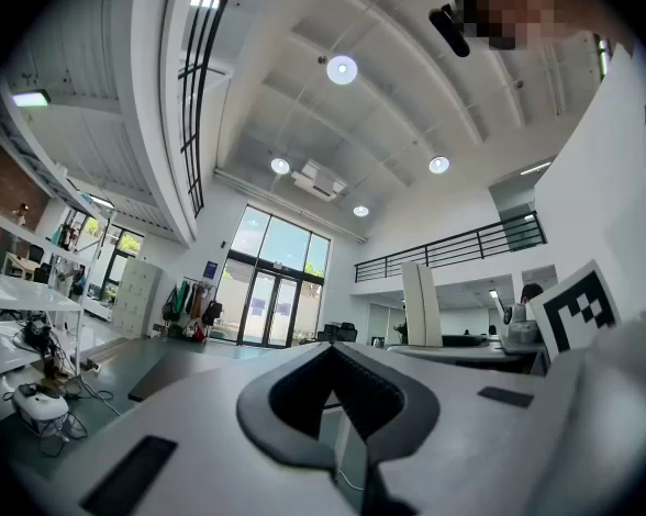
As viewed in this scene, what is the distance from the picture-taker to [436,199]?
185.86 inches

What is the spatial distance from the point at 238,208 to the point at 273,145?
2.386 metres

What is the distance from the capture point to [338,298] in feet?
21.276

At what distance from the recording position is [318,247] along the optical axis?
271.50 inches

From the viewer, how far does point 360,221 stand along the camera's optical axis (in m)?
7.694

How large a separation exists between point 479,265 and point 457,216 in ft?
5.362

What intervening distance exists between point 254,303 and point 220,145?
194.55 inches

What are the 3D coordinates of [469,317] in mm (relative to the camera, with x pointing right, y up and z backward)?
(6937, -2844, -5973)

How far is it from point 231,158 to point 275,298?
506.2cm

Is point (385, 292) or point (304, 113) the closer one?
point (304, 113)

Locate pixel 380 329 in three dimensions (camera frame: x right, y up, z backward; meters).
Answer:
(2.741, -3.460, -7.275)

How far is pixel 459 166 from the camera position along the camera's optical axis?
4.117 metres

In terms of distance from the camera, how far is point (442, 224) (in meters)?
4.407

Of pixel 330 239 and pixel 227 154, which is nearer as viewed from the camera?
pixel 227 154

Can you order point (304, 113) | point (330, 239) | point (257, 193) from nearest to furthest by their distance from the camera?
point (304, 113) < point (257, 193) < point (330, 239)

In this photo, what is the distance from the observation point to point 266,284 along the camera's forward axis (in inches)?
214.28

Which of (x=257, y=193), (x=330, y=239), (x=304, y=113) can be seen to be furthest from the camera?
(x=330, y=239)

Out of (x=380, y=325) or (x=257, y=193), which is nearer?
(x=257, y=193)

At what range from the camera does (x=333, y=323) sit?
6.014m

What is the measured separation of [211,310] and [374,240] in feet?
20.439

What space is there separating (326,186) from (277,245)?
8.943ft

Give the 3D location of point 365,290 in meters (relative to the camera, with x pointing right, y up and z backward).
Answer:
(1.666, -1.285, -6.342)

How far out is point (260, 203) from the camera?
568.9cm
